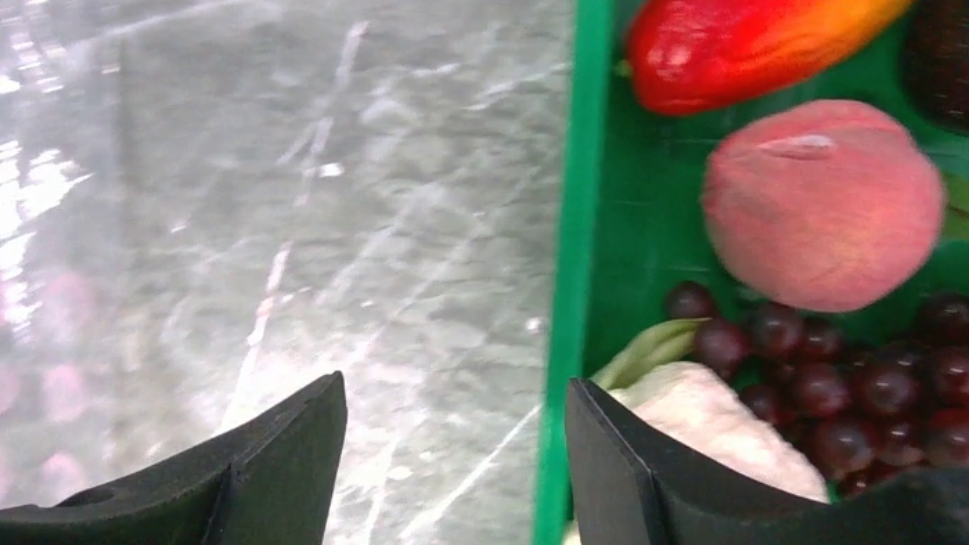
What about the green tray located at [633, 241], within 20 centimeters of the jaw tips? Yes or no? Yes.
